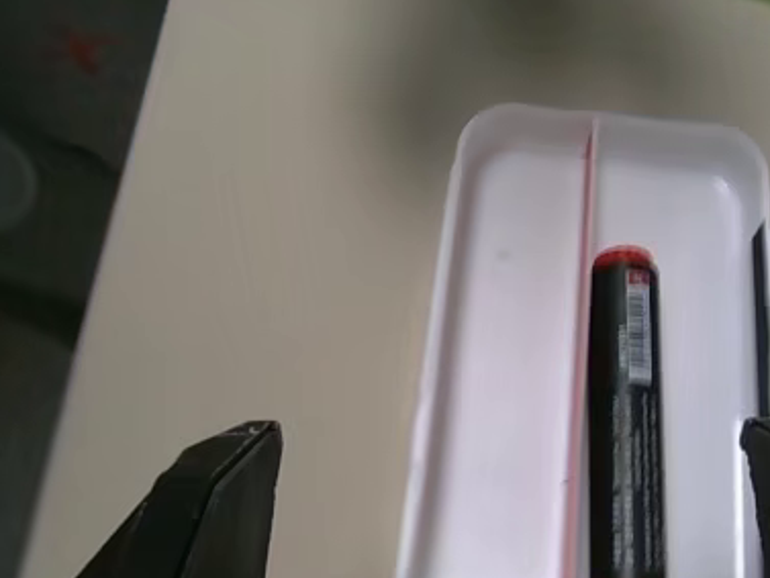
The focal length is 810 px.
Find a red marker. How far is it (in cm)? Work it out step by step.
Position in the image: (628, 476)
Opposite edges: (591, 507), (665, 507)
Apparent size = 665 − 591 = 74 px
Actual size ≈ 1.7 cm
Distance from the camera = focal length × actual size ÷ apparent size = 810 × 1.7 ÷ 74 = 18.6 cm
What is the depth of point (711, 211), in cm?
22.7
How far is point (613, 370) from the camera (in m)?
0.204
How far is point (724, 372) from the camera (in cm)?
20.7
